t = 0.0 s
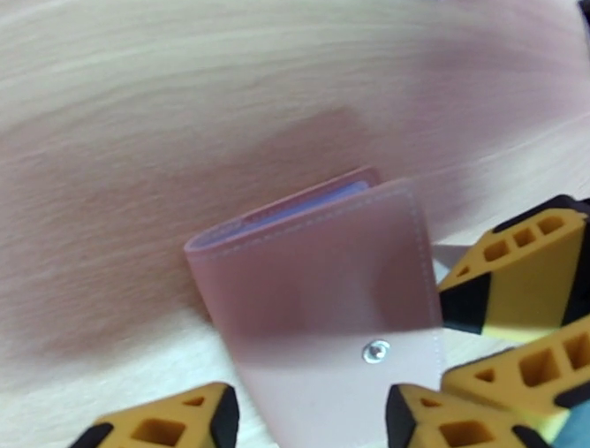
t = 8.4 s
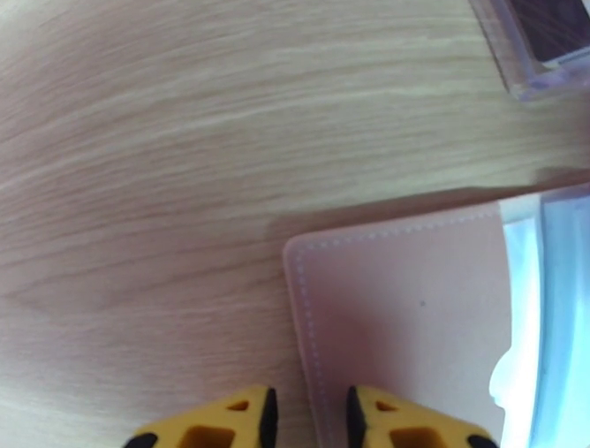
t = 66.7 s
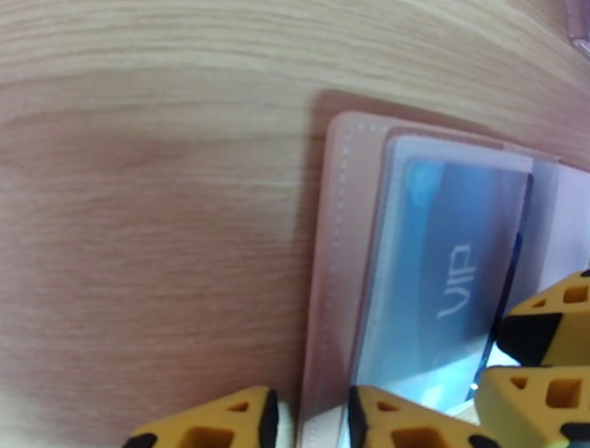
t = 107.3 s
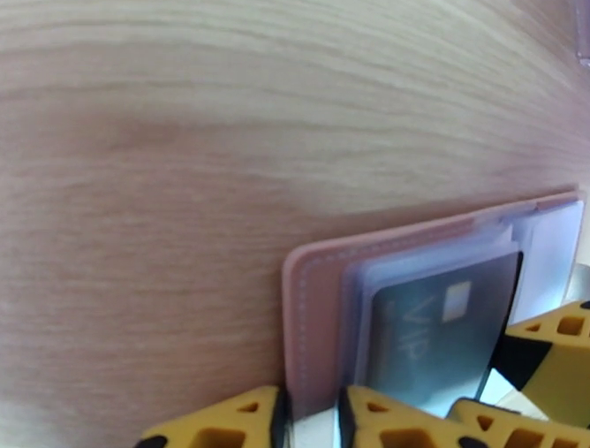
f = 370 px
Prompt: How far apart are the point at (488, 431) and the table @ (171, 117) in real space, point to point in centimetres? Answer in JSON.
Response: {"value_cm": 10.4}

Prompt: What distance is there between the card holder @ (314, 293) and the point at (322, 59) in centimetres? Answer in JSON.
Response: {"value_cm": 5.1}

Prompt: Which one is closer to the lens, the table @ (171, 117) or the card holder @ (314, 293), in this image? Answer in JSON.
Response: {"value": "table"}

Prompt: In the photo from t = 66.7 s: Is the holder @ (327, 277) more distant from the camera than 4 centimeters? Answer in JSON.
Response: {"value": true}

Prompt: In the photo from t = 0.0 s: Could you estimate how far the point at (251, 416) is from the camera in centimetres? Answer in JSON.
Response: {"value_cm": 13.9}

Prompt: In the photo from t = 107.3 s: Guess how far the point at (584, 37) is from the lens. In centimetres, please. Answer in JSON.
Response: {"value_cm": 11.2}

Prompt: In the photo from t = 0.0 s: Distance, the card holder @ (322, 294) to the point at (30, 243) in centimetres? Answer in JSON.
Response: {"value_cm": 9.4}

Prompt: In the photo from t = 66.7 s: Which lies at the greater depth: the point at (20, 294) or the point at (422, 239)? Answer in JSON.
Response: {"value": "point at (422, 239)"}

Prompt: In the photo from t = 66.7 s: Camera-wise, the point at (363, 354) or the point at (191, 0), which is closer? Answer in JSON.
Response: {"value": "point at (191, 0)"}

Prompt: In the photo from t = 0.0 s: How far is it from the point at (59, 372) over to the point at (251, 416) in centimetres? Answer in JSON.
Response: {"value_cm": 8.0}

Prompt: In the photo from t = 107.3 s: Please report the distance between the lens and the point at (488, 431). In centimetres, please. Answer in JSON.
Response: {"value_cm": 7.5}

